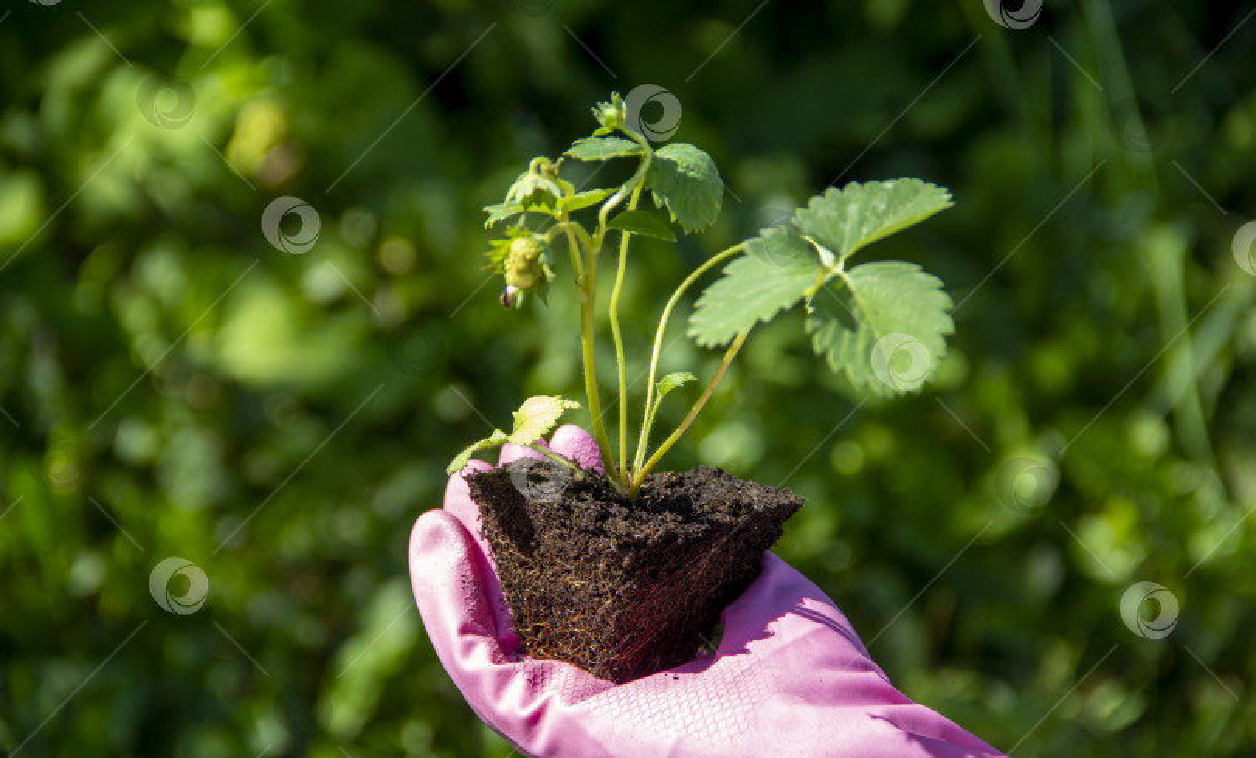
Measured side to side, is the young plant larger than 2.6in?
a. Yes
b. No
a. Yes
